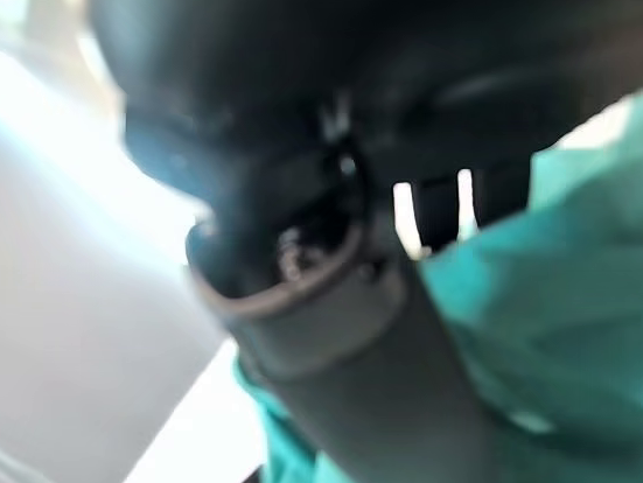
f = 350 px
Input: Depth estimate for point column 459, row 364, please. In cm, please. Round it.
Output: 7
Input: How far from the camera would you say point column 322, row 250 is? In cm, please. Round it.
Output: 6
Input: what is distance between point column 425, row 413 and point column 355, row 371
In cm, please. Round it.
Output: 2
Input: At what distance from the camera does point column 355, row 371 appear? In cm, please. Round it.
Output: 6
